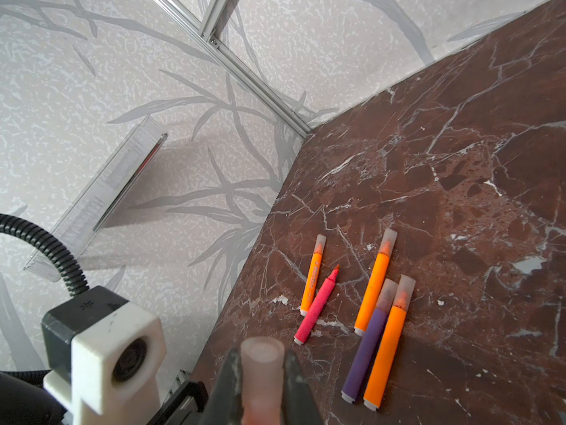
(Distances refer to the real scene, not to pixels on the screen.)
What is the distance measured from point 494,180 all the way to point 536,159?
0.04m

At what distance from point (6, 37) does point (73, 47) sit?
0.385 feet

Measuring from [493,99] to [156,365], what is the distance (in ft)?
1.53

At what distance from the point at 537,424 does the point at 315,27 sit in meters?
0.66

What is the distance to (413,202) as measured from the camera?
0.39m

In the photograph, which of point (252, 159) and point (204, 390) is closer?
point (204, 390)

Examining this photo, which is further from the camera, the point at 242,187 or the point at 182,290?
the point at 242,187

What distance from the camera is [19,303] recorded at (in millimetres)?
507

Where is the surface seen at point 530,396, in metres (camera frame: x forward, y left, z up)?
(0.217, -0.177, -0.124)

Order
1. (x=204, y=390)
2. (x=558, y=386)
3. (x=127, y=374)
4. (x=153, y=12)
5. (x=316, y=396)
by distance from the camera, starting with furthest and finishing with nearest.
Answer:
1. (x=153, y=12)
2. (x=316, y=396)
3. (x=558, y=386)
4. (x=204, y=390)
5. (x=127, y=374)

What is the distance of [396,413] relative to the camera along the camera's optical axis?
0.27 metres

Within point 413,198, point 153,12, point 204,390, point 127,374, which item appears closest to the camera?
point 127,374

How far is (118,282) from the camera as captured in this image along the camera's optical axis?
23.72 inches

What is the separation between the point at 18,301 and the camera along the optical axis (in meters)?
0.51

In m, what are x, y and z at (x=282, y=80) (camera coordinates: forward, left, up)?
(0.766, 0.004, 0.351)

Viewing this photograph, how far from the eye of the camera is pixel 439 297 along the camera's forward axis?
300mm

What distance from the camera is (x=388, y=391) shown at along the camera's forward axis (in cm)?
28.8

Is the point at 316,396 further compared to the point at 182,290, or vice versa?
the point at 182,290

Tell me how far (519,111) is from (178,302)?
2.326 feet

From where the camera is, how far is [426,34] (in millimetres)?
528

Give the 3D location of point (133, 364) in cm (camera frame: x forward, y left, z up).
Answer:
(11.9, 6.9, -6.5)

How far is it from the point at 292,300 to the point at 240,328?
0.494ft

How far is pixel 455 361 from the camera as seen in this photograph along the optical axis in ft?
0.86
